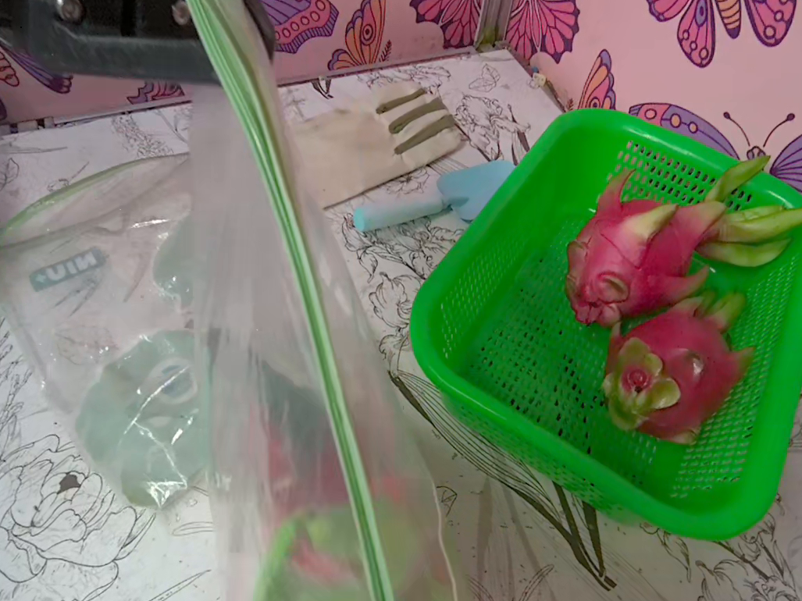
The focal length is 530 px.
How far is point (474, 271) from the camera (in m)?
0.451
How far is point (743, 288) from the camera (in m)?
0.511
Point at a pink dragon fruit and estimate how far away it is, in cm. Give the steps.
Location: (674, 369)
Edges: (603, 385), (751, 360)
Size in pixels = √((751 − 603)² + (385 − 360)²) = 150 px
Physical size ≈ 10.8 cm
Depth = focal length × physical size / size in pixels = 530 × 10.8 / 150 = 38.2 cm
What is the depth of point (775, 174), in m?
0.510
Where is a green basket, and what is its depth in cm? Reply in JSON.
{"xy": [502, 346], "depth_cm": 49.4}
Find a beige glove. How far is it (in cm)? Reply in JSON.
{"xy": [361, 145], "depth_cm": 62.3}
